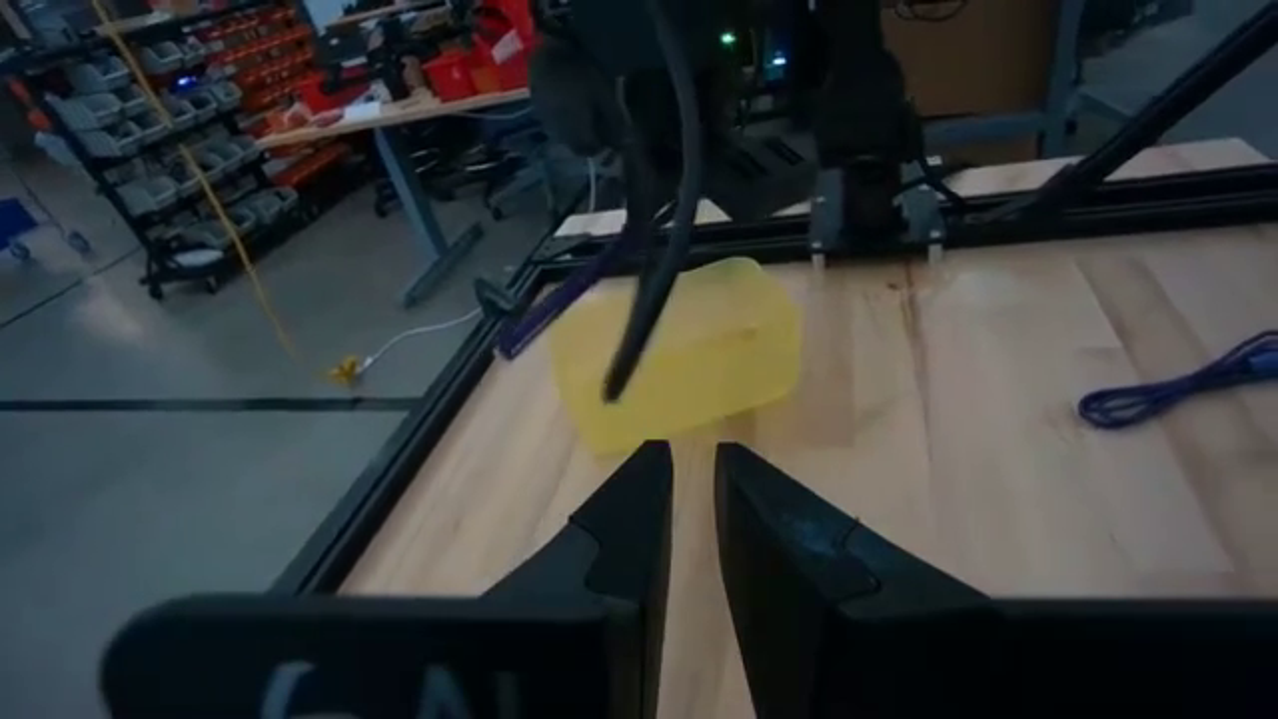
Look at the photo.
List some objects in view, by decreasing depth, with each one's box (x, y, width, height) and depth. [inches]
1. gray storage bin: [208, 80, 34, 30]; 141.8 in
2. gray storage bin: [182, 90, 36, 34]; 139.2 in
3. gray storage bin: [180, 36, 28, 30]; 138.8 in
4. gray storage bin: [162, 96, 34, 34]; 136.9 in
5. gray storage bin: [138, 40, 46, 34]; 134.3 in
6. gray storage bin: [132, 112, 38, 34]; 133.7 in
7. gray storage bin: [118, 176, 60, 42]; 133.6 in
8. gray storage bin: [114, 84, 36, 32]; 132.2 in
9. gray storage bin: [78, 122, 64, 36]; 130.3 in
10. gray storage bin: [64, 56, 66, 38]; 128.3 in
11. gray storage bin: [46, 92, 76, 38]; 126.2 in
12. yellow extension cord: [92, 0, 267, 387]; 93.0 in
13. wooden workbench: [258, 88, 271, 62]; 87.5 in
14. red storage bin: [423, 50, 52, 52]; 81.7 in
15. cardboard box: [883, 0, 175, 118]; 70.3 in
16. yellow plastic bin: [549, 258, 252, 195]; 18.5 in
17. wooden workbench: [343, 226, 935, 493]; 17.9 in

